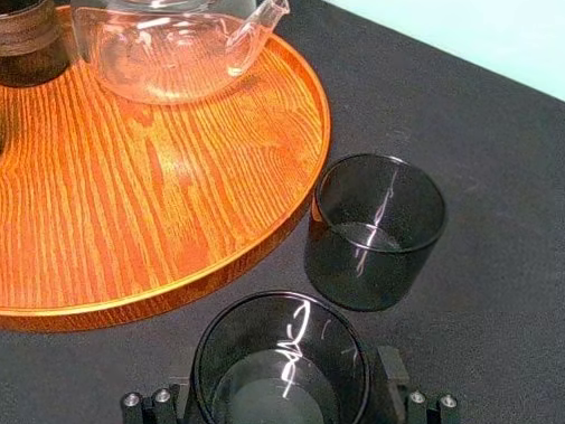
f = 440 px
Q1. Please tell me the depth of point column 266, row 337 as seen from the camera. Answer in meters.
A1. About 0.197 meters

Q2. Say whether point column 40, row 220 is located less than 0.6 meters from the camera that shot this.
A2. Yes

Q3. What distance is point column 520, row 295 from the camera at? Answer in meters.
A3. About 0.249 meters

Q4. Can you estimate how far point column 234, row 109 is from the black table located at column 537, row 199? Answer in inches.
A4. About 8.9 inches

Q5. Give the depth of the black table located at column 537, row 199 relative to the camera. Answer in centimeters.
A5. About 29.9 centimeters

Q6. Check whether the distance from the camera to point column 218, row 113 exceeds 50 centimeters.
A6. No

